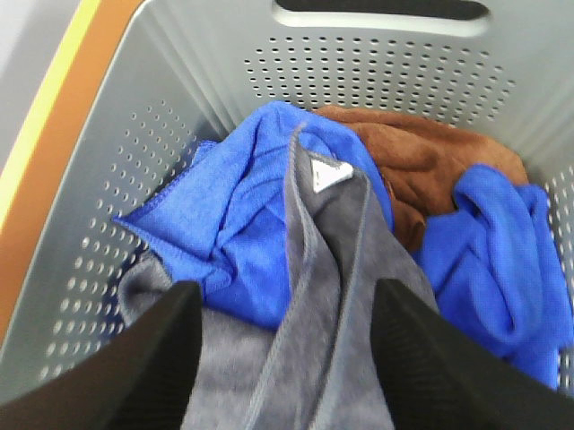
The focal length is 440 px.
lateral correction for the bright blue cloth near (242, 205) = Left.
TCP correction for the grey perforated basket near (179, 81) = Left 64 millimetres, up 41 millimetres.
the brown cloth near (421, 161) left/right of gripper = Right.
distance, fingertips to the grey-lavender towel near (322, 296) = 105 millimetres.
